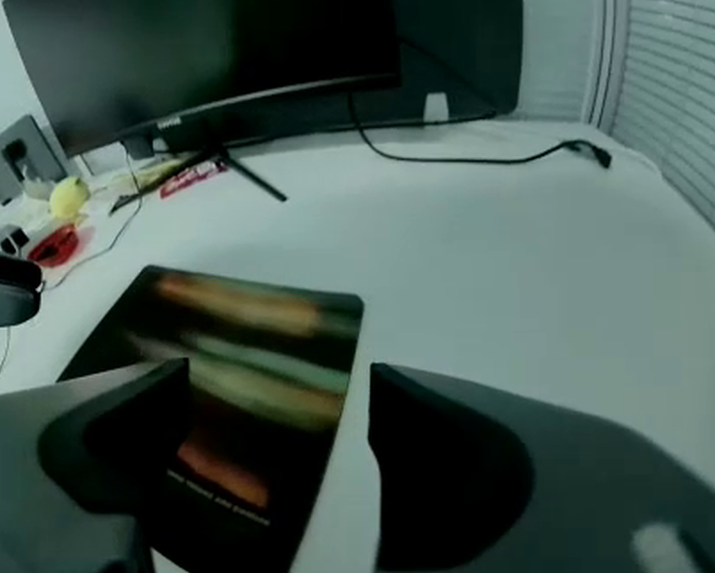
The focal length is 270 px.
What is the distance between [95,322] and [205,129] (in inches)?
14.52

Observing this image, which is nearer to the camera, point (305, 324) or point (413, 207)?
point (305, 324)

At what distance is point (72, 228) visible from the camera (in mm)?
261

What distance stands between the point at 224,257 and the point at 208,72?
0.228 m

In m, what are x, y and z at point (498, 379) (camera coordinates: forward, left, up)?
(0.168, -0.089, -0.059)

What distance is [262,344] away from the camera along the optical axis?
18.4cm

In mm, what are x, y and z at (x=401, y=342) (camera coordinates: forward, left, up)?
(187, -30, -38)

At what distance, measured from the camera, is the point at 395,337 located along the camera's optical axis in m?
0.190

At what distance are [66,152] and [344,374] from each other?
62.0 centimetres

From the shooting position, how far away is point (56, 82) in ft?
0.573

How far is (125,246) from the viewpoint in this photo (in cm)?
26.2

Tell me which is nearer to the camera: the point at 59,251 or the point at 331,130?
the point at 59,251

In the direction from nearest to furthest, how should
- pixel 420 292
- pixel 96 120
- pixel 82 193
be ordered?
1. pixel 420 292
2. pixel 96 120
3. pixel 82 193

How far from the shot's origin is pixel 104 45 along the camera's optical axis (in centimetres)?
16.1

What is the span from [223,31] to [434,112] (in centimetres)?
33.9

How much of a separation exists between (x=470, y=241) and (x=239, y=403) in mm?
227

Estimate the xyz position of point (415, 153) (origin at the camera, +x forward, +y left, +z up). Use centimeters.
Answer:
(35.6, -8.8, 18.1)

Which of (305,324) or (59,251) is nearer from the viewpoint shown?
(305,324)

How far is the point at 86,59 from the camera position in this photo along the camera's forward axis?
167 mm

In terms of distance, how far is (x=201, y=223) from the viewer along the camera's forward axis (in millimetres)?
283

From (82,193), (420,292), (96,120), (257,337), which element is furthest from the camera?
(82,193)

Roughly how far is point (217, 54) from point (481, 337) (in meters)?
0.375

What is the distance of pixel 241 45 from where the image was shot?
0.658ft
